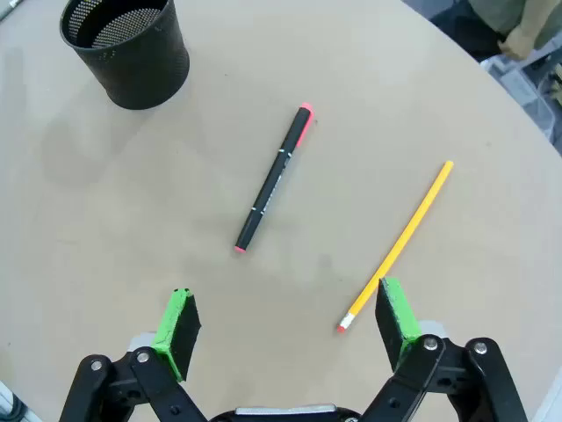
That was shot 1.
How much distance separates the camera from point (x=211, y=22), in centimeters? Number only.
25.7
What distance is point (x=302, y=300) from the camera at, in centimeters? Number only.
24.7
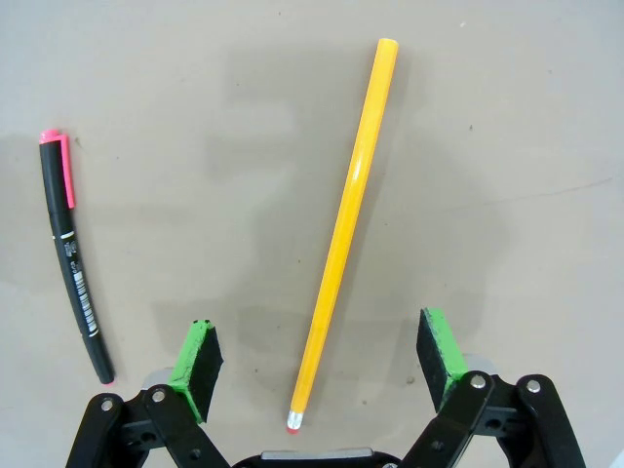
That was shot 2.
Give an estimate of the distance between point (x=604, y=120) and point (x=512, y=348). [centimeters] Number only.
12.8
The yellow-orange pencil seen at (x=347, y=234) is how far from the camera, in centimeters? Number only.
13.5
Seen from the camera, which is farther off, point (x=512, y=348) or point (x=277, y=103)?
point (x=512, y=348)
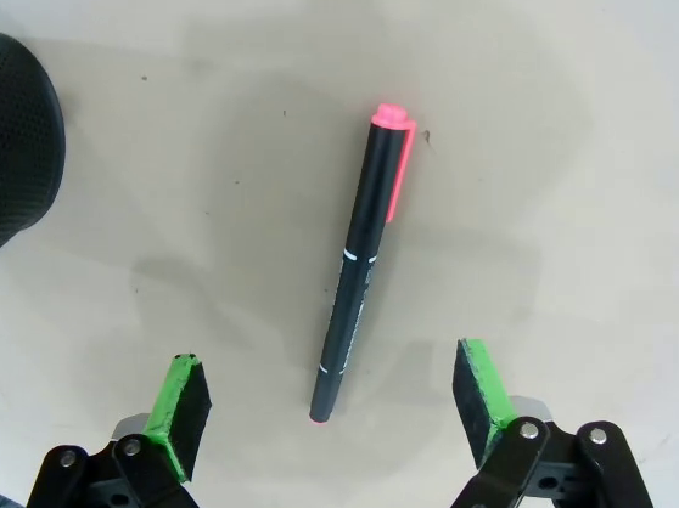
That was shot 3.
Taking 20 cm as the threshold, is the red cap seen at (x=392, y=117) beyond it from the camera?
no
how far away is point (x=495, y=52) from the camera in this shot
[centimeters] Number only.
11.6
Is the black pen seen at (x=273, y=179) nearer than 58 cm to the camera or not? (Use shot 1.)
yes
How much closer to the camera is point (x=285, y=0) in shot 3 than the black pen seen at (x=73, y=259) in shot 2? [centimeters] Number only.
2.7
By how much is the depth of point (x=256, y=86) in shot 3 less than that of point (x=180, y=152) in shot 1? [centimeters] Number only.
12.2
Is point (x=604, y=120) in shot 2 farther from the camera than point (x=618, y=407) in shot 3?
no
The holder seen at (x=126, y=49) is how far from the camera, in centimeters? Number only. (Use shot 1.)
15.9
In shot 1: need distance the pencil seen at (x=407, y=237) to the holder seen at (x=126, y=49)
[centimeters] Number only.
25.6
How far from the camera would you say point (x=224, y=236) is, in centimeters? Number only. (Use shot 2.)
14.0
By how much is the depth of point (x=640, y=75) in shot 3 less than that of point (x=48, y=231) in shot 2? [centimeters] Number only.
2.2
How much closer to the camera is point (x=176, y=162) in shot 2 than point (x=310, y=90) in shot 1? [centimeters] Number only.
13.3
